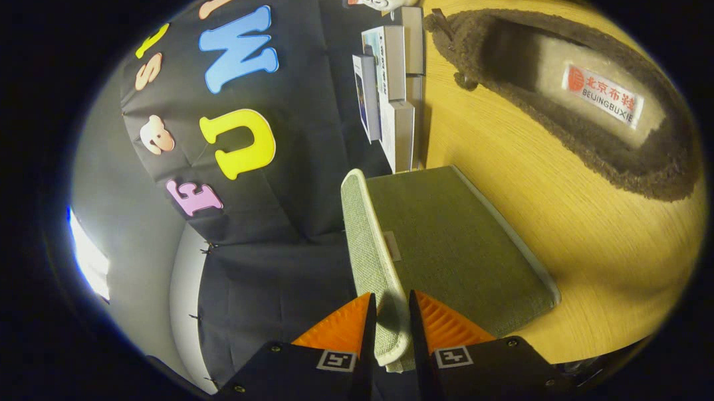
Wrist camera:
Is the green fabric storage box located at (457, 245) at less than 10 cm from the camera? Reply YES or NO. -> NO
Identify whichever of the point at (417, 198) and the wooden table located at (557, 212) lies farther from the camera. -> the point at (417, 198)
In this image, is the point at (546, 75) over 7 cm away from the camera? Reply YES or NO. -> YES
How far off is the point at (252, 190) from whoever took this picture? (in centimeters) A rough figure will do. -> 96 cm
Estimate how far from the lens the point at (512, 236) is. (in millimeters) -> 186 mm
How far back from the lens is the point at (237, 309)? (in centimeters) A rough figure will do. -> 82 cm
